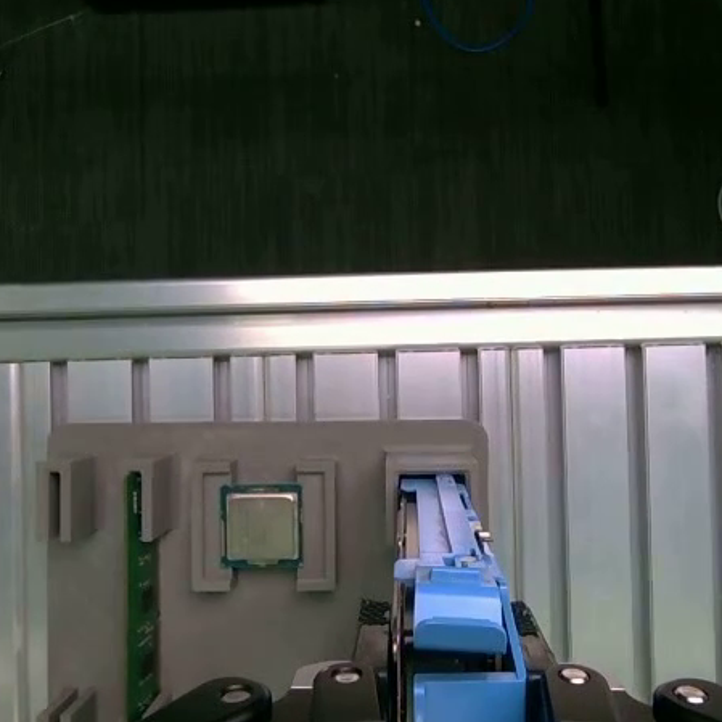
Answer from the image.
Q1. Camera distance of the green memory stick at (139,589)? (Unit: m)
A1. 0.275 m

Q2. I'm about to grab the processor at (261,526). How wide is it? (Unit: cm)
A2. 3.5 cm

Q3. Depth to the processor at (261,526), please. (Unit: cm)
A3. 28.2 cm

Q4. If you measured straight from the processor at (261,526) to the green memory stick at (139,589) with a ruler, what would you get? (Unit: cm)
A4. 5.8 cm

